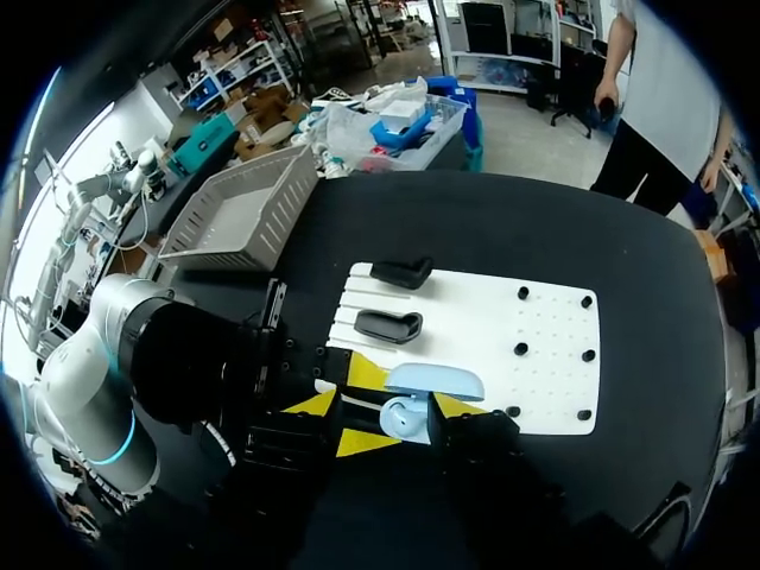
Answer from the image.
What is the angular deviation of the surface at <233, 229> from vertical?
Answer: Roughly 89°.
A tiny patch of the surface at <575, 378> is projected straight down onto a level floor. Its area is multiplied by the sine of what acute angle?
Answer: Roughly 89°.
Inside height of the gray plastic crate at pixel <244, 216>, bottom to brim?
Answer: Roughly 8cm.
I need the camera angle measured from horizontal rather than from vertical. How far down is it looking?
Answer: Roughly 58°.
